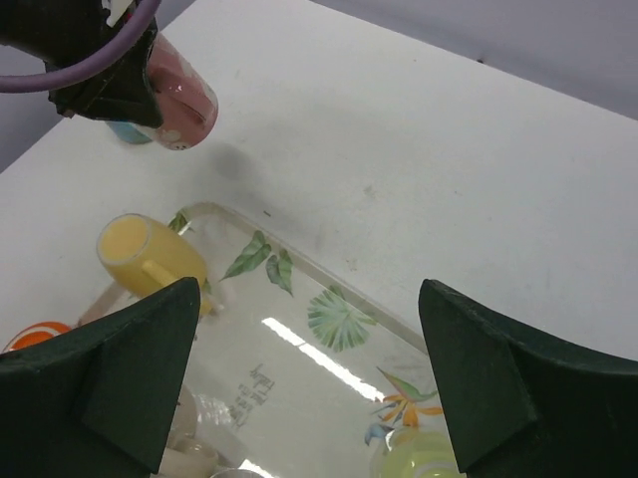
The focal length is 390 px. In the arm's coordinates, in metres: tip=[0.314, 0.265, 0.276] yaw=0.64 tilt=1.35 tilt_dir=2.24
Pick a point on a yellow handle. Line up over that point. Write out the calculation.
Yellow handle: pixel (152, 268)
Where the gripper would land: (352, 380)
Offset right in the image ≈ -0.178 m
Offset up in the image ≈ 0.091 m
Image right, in the arm's axes = (cos(yaw), sin(yaw)) = (cos(0.64), sin(0.64)) = (0.802, 0.597)
Image up, in the arm's axes = (-sin(yaw), cos(yaw)) = (-0.597, 0.802)
Move = offset right · image right + offset up · image up = -0.178 · (0.802, 0.597) + 0.091 · (-0.597, 0.802) = (-0.197, -0.033) m
New position = tip + move = (0.314, 0.265) + (-0.197, -0.033) = (0.117, 0.232) m
Distance to move = √((-0.197)² + (-0.033)²) = 0.200 m
Lined up to begin with (within 0.02 m)? 0.200 ≥ 0.02, so no
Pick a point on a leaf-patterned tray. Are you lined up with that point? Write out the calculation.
Leaf-patterned tray: pixel (304, 373)
Where the gripper would land: (352, 380)
Offset right in the image ≈ -0.047 m
Offset up in the image ≈ 0.007 m
Image right, in the arm's axes = (cos(yaw), sin(yaw)) = (cos(0.64), sin(0.64)) = (0.802, 0.597)
Image up, in the arm's axes = (-sin(yaw), cos(yaw)) = (-0.597, 0.802)
Move = offset right · image right + offset up · image up = -0.047 · (0.802, 0.597) + 0.007 · (-0.597, 0.802) = (-0.042, -0.022) m
New position = tip + move = (0.314, 0.265) + (-0.042, -0.022) = (0.272, 0.243) m
Distance to move = √((-0.042)² + (-0.022)²) = 0.047 m
Lined up (within 0.02 m)? 0.047 ≥ 0.02, so no
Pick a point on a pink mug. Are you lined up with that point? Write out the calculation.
Pink mug: pixel (186, 100)
Where the gripper would land: (352, 380)
Offset right in the image ≈ -0.138 m
Offset up in the image ≈ 0.236 m
Image right, in the arm's axes = (cos(yaw), sin(yaw)) = (cos(0.64), sin(0.64)) = (0.802, 0.597)
Image up, in the arm's axes = (-sin(yaw), cos(yaw)) = (-0.597, 0.802)
Move = offset right · image right + offset up · image up = -0.138 · (0.802, 0.597) + 0.236 · (-0.597, 0.802) = (-0.252, 0.107) m
New position = tip + move = (0.314, 0.265) + (-0.252, 0.107) = (0.062, 0.372) m
Distance to move = √((-0.252)² + 0.107²) = 0.274 m
Lined up (within 0.02 m)? 0.274 ≥ 0.02, so no
